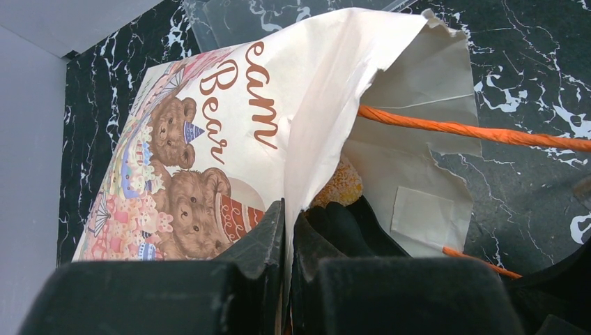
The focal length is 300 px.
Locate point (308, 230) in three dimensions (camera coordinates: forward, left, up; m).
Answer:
(0.100, -0.006, -0.020)

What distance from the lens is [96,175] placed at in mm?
434

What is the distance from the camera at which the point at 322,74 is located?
0.430 feet

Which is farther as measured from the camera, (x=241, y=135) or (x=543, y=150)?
(x=543, y=150)

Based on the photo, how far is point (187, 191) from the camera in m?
0.181

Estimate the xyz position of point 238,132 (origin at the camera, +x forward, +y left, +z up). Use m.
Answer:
(0.158, 0.027, 0.020)

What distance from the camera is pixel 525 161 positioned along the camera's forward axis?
9.38 inches

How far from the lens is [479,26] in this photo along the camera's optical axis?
28.2 centimetres

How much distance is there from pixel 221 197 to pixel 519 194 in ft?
0.748

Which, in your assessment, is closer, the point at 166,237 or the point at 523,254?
the point at 166,237

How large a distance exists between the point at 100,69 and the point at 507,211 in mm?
600

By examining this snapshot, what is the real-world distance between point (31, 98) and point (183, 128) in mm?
501

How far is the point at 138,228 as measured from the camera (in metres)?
0.203

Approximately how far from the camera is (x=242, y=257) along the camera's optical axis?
7.9 cm

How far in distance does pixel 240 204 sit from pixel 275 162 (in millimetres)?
32

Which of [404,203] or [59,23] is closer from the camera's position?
[404,203]

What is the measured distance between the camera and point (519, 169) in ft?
0.783
